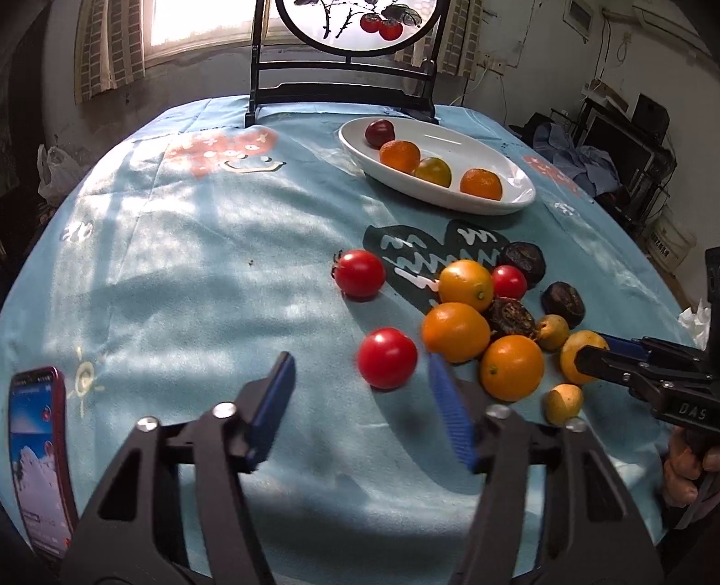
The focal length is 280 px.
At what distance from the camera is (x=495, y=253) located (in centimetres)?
23.4

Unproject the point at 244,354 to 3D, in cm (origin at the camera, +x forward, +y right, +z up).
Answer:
(14.3, -6.4, -3.5)

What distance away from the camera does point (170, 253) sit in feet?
0.580

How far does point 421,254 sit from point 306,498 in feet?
0.606

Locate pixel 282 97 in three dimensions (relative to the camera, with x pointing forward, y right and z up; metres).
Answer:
(0.410, -0.144, 0.357)

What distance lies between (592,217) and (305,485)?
52.0 cm

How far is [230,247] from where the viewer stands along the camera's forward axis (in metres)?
0.191

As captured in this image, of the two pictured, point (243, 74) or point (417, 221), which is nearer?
point (417, 221)

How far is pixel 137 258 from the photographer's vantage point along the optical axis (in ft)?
0.551

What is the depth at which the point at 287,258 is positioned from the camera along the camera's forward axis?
0.636ft

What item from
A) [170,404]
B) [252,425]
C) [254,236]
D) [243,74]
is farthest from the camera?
[243,74]

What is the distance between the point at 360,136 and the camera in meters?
0.330

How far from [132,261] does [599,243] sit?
50.9 centimetres

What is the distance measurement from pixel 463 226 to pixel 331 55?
40.51 inches

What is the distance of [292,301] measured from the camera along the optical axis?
0.171 meters

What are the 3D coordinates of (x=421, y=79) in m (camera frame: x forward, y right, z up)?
(0.437, 0.123, 0.429)

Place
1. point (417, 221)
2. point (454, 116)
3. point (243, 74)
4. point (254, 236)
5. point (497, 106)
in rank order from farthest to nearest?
point (497, 106) > point (243, 74) > point (454, 116) > point (417, 221) > point (254, 236)

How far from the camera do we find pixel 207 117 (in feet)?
1.311

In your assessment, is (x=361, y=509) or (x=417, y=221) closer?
(x=361, y=509)

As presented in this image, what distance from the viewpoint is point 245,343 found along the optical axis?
148 millimetres

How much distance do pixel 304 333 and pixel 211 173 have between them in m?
0.218

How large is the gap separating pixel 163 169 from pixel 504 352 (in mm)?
369

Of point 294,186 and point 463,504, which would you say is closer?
point 463,504
